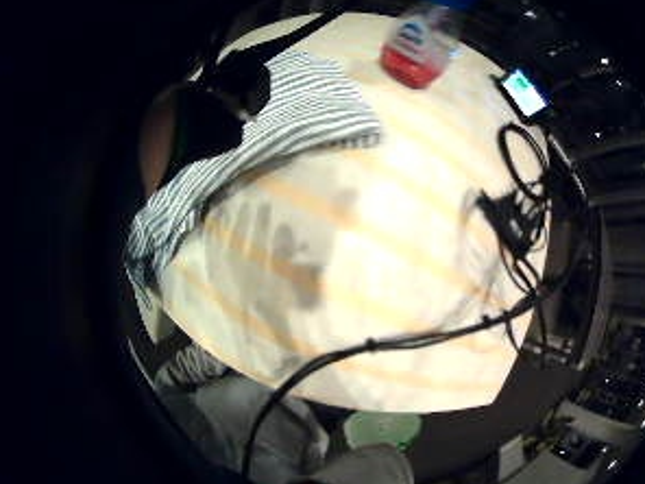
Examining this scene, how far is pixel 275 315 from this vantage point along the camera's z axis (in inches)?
6.76

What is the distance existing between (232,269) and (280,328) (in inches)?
3.07

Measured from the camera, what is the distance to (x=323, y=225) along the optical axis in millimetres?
173

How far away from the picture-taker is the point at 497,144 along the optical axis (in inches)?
6.09

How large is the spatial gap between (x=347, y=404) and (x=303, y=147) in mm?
290

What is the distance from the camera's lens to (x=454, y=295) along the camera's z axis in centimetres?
15.0

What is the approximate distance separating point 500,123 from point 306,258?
0.390 metres

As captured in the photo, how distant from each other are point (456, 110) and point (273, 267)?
0.326 m

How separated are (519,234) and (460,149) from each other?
0.478 feet

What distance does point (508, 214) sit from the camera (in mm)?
135

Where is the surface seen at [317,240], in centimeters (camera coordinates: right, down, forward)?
(-0.5, -0.1, 17.2)

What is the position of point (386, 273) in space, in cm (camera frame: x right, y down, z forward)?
(6.1, 3.1, 16.1)

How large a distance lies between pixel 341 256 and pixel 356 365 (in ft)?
0.390

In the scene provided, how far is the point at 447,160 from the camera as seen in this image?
16.4cm

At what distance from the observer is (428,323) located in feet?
0.496

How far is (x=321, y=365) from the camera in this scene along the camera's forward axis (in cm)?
15.2

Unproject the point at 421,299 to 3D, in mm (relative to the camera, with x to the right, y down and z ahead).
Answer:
(97, 60, 155)

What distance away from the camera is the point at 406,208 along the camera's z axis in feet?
0.541
